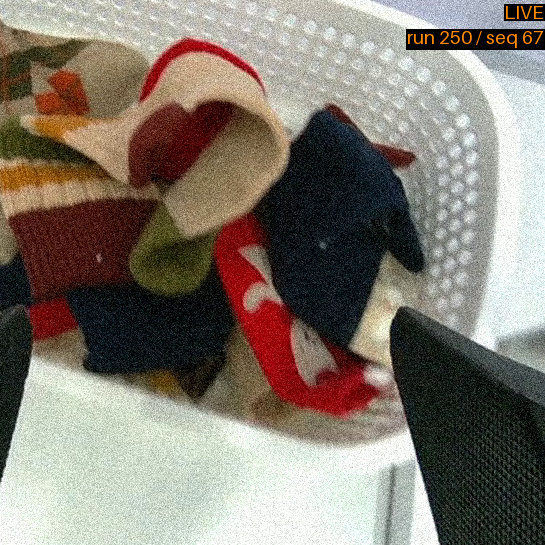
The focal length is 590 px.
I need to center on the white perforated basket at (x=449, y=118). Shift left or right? right
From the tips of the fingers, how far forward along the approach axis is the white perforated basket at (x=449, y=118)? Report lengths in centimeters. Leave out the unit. 18.5
